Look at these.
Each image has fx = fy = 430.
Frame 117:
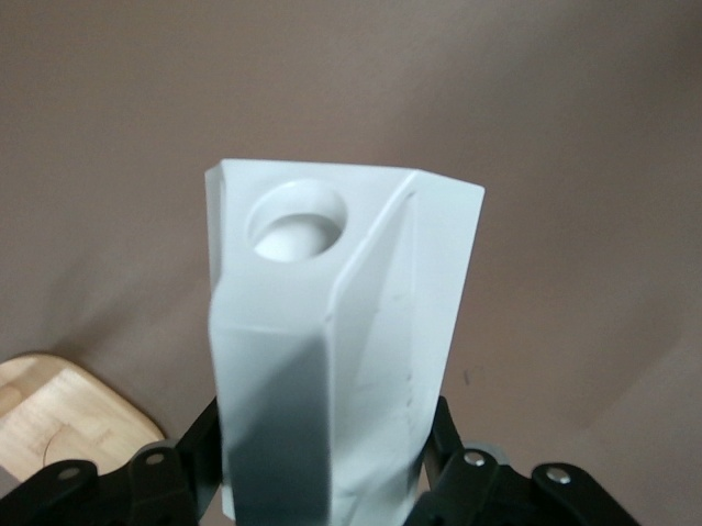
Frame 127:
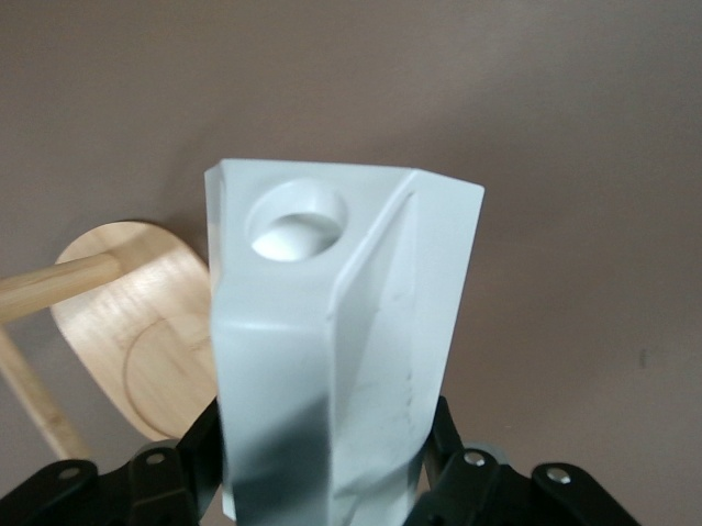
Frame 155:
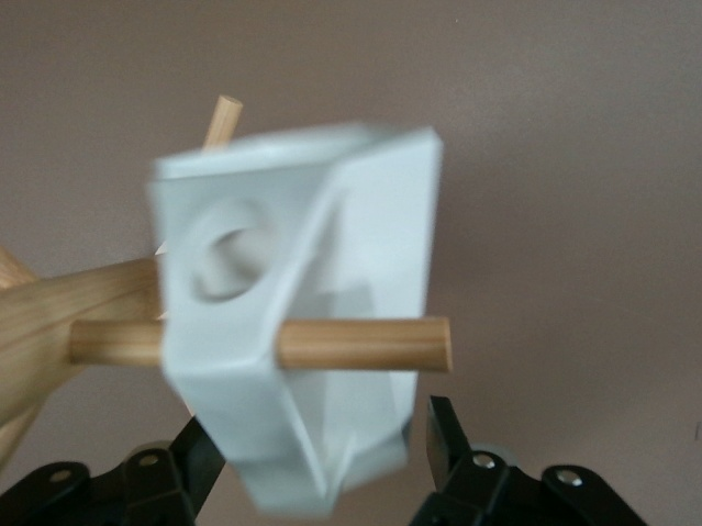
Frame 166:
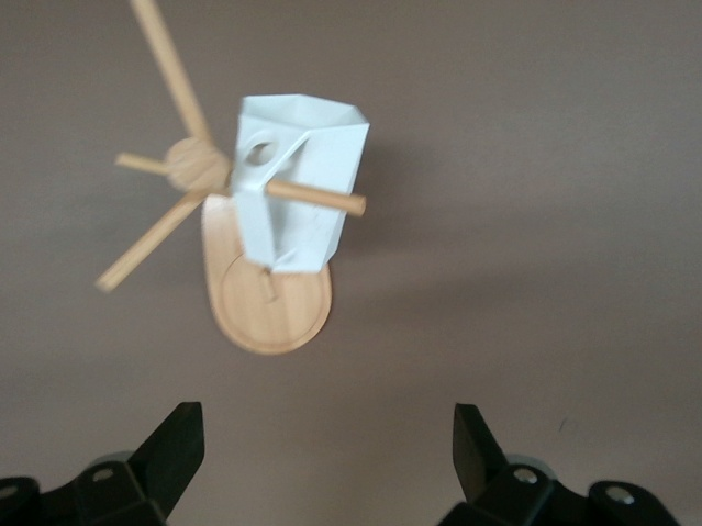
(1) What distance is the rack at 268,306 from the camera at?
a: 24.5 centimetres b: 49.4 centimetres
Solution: b
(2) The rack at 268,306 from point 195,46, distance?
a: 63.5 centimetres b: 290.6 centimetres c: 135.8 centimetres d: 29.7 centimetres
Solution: d
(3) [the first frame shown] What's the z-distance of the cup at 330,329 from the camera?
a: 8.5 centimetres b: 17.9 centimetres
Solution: a
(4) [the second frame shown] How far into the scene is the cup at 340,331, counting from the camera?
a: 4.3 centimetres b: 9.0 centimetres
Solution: b
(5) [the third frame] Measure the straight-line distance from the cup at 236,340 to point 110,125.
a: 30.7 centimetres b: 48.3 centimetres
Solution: a
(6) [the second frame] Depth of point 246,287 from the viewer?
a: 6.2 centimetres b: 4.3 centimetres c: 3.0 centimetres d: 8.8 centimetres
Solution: d
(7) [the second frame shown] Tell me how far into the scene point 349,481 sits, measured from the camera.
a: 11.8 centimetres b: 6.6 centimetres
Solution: a
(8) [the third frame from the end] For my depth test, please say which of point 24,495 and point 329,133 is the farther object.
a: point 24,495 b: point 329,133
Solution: b
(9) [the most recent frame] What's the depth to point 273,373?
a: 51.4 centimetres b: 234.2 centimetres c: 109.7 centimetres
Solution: a
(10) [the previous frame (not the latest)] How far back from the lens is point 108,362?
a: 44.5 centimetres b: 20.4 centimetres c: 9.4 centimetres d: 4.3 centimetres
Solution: c
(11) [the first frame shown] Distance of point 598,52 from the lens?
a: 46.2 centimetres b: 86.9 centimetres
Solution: a
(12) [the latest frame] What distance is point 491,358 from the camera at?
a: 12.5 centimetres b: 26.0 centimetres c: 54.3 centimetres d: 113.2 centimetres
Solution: c
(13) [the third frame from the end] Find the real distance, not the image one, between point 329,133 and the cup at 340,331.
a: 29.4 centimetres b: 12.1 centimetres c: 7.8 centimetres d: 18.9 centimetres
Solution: a
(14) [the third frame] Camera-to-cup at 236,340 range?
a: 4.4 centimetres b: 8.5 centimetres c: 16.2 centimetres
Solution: b
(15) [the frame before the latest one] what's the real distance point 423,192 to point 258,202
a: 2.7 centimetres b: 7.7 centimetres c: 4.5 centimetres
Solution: c
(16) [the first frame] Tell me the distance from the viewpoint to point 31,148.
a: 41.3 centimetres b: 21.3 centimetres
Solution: a
